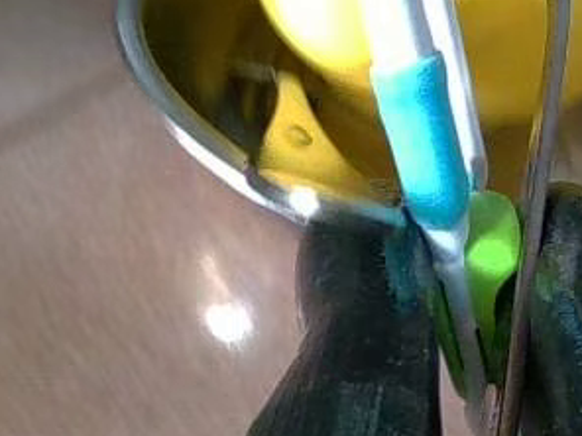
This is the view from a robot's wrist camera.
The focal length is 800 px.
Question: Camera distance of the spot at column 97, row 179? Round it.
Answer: 0.18 m

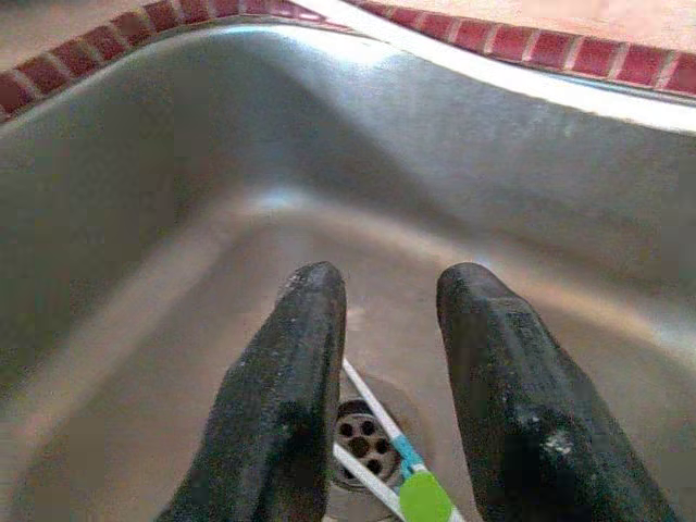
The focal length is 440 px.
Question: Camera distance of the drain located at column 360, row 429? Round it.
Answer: 0.25 m

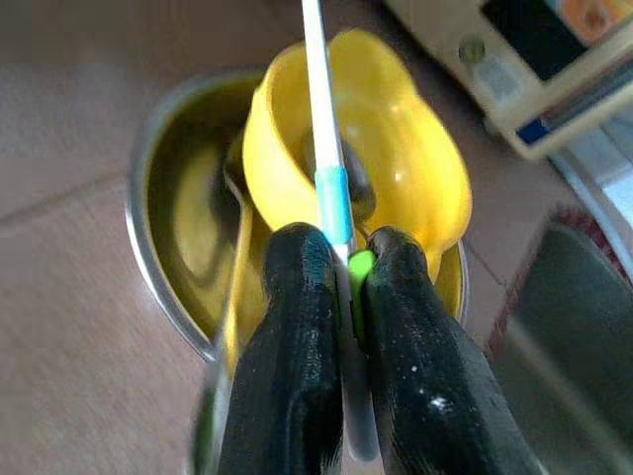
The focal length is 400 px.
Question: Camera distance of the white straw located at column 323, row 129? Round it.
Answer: 0.11 m

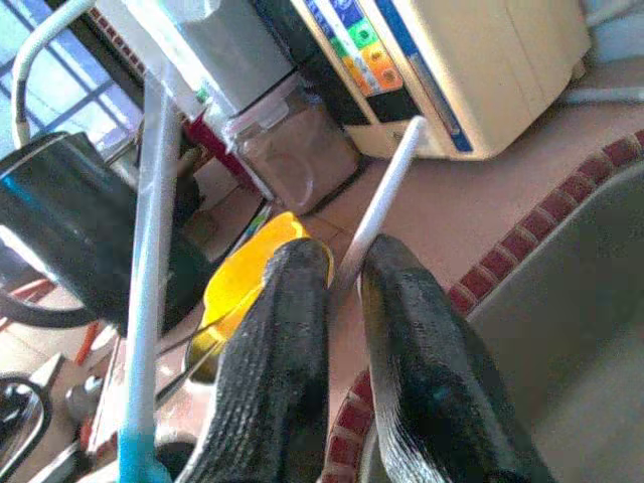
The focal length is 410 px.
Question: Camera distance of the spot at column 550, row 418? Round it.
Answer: 0.30 m

